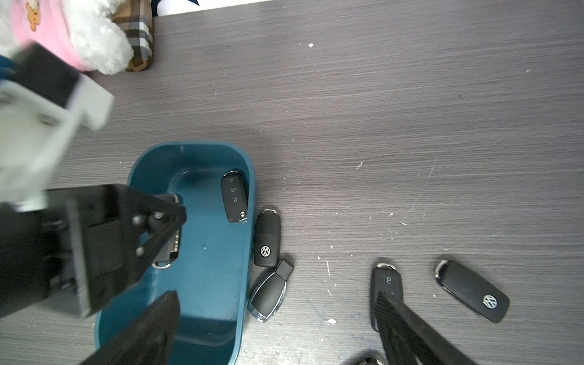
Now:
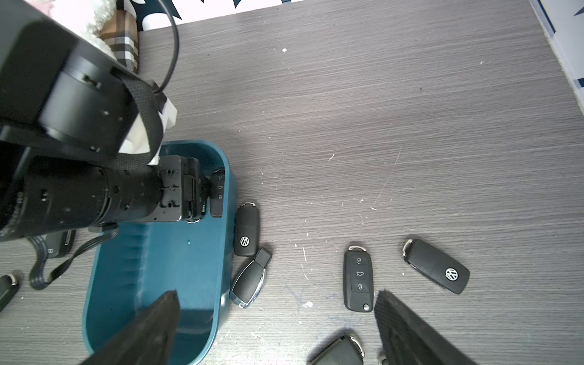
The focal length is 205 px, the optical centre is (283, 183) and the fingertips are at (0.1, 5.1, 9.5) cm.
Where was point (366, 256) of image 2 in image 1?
[397, 276]
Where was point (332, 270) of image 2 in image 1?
[358, 287]
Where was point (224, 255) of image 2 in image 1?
[248, 264]
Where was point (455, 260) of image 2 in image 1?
[493, 285]
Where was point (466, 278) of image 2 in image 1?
[506, 306]
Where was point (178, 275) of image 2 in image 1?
[194, 282]
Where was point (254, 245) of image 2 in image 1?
[275, 256]
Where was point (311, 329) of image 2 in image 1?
[333, 348]
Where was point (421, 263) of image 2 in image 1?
[456, 287]
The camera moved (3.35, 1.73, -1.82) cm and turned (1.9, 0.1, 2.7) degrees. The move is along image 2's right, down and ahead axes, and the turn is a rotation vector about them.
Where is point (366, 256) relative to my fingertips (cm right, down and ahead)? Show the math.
In image 1: (397, 276)
Lens distortion: small
Without the rotation = (397, 276) rotated by (-1.9, -0.1, -2.7) degrees = (403, 279)
Parallax in x = 403 - 366 = 37 px
Pixels from centre = 403 - 283 = 120 px
Depth = (focal length · move right - pixels from centre · move ahead) / parallax = (205 · 3.35 - 120 · (-1.82)) / 37 = (686.75 - (-218.4)) / 37 = 905.15 / 37 = 24.5 cm
Right of the camera ≈ 10.0 cm
Down from the camera ≈ 8.2 cm
From the fingertips = (right, down, depth) - fingertips = (10.0, 8.2, 24.5) - (0.1, 5.1, 9.5) = (9.9, 3.1, 15.0) cm
Is that point where the fingertips would close? no
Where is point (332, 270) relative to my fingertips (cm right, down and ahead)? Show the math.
In image 1: (358, 287)
Lens distortion: small
Without the rotation = (358, 287) rotated by (-1.9, -0.1, -2.7) degrees = (364, 292)
Parallax in x = 364 - 332 = 32 px
Pixels from centre = 364 - 283 = 81 px
Depth = (focal length · move right - pixels from centre · move ahead) / parallax = (205 · 3.35 - 81 · (-1.82)) / 32 = (686.75 - (-147.42)) / 32 = 834.17 / 32 = 26.1 cm
Right of the camera ≈ 6.3 cm
Down from the camera ≈ 10.4 cm
From the fingertips = (right, down, depth) - fingertips = (6.3, 10.4, 26.1) - (0.1, 5.1, 9.5) = (6.2, 5.3, 16.6) cm
Is that point where the fingertips would close? no
